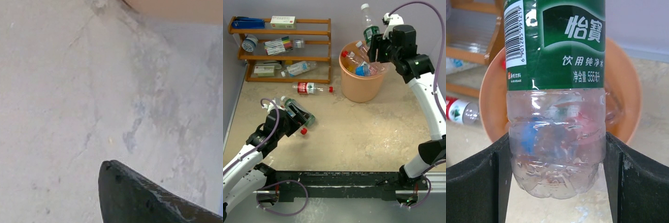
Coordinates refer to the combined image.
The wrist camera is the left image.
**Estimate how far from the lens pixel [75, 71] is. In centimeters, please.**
about 40.6 cm

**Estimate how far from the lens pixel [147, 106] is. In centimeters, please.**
about 53.6 cm

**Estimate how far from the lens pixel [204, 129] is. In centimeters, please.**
about 70.4 cm

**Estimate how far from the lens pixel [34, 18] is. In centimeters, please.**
about 34.9 cm

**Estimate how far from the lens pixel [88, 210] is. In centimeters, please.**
about 45.7 cm

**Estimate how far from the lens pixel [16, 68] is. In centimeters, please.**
about 33.9 cm

